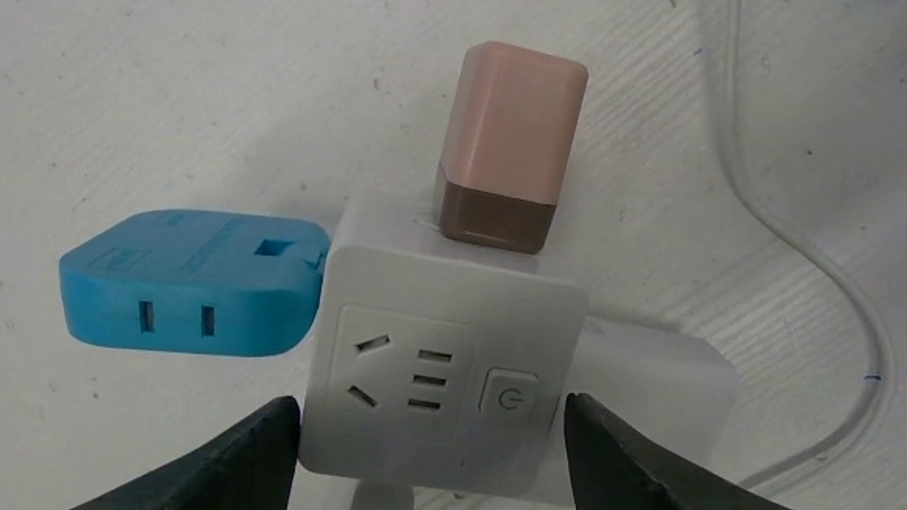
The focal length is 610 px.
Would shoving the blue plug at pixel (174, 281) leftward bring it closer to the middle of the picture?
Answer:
no
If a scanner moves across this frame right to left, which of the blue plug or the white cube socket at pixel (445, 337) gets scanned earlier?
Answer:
the white cube socket
